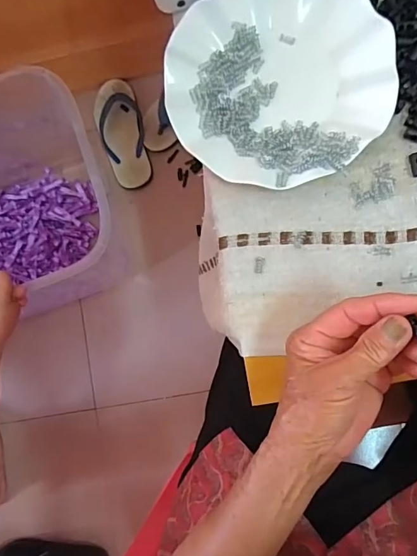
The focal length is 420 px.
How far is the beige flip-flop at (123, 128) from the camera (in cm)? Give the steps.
Edge pixels: (106, 81), (139, 188)
Real span ≈ 24.0 cm
Apparent span = sqrt((139 - 106)^2 + (188 - 81)^2) = 112 px
Depth = focal length * real span / apparent span = 420 * 24.0 / 112 = 90.0 cm
